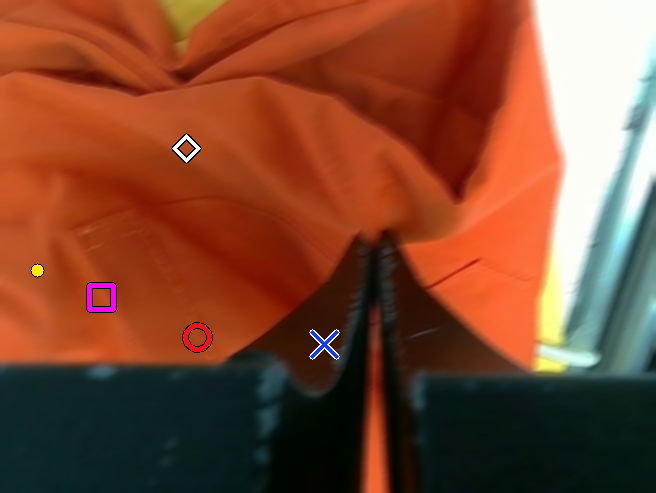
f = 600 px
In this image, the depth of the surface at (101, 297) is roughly 20.5 cm.
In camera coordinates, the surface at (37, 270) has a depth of 20.5 cm.
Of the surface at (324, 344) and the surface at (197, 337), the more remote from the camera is the surface at (197, 337).
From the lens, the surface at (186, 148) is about 18.5 cm away.
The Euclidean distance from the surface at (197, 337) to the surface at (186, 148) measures 6.3 cm.
